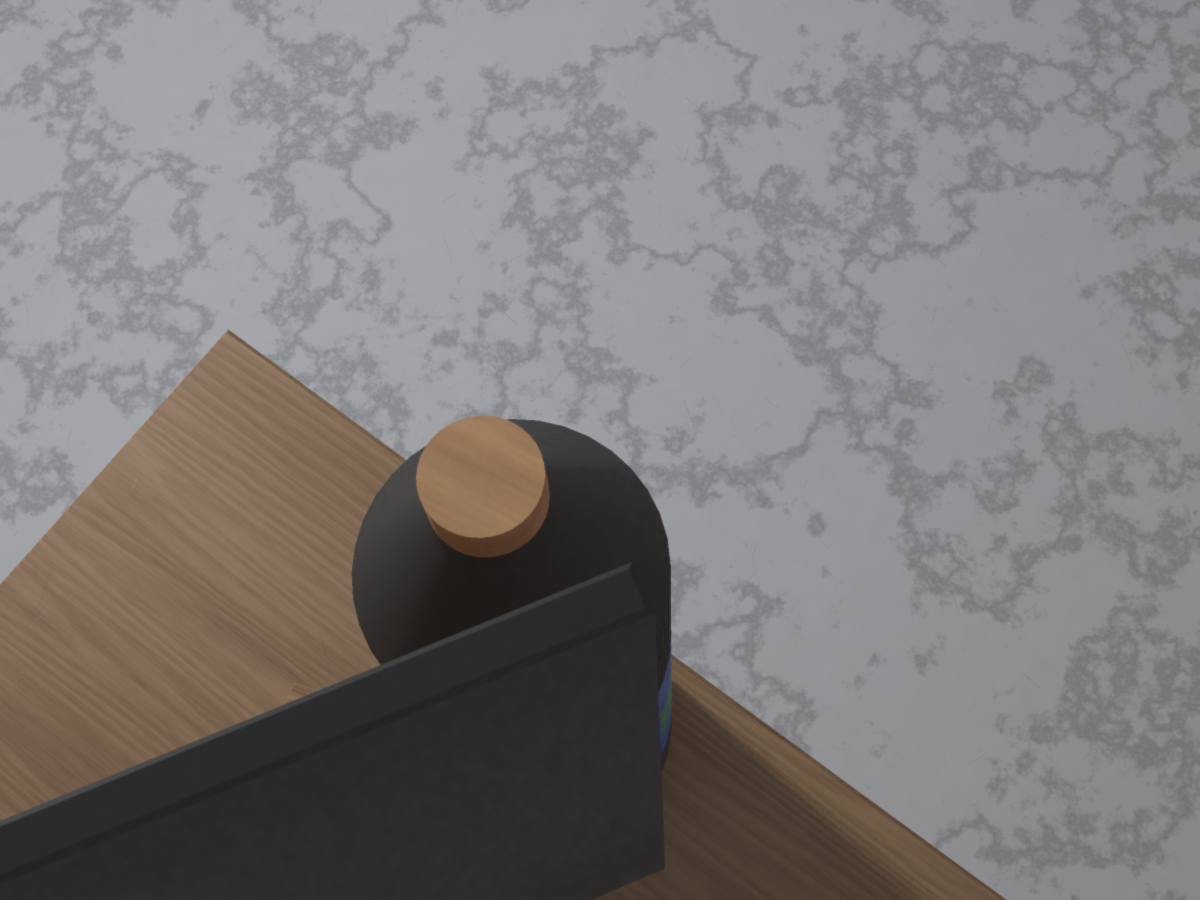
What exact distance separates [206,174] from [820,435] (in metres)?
0.693

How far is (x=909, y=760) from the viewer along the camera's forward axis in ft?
5.100

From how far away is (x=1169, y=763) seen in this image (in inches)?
60.80

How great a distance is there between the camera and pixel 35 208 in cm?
178.3

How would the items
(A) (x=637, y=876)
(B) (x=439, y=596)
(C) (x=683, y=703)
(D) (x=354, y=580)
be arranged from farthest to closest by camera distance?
1. (C) (x=683, y=703)
2. (A) (x=637, y=876)
3. (D) (x=354, y=580)
4. (B) (x=439, y=596)

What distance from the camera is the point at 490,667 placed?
232mm

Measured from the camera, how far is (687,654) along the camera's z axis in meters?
1.596

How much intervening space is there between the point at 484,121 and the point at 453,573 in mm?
1429

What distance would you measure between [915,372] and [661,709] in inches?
45.66

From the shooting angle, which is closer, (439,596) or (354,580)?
(439,596)

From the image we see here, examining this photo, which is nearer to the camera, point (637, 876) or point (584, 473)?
point (584, 473)

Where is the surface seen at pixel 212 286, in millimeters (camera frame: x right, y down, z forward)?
(-394, -166, 1744)

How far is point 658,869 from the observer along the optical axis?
53.0 cm

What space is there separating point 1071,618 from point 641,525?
1.218 metres

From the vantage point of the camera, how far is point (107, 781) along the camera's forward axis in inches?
9.01

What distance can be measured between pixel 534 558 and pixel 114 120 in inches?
60.25

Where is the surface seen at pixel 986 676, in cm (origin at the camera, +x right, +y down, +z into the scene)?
(35.6, 20.8, 157.8)

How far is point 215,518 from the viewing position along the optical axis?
0.726m

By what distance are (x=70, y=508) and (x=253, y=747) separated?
1.746 ft

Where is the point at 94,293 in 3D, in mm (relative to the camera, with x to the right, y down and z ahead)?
(-515, -159, 1747)

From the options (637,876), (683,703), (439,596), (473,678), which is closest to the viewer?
(473,678)

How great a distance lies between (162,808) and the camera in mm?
227

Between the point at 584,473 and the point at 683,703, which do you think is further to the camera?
the point at 683,703
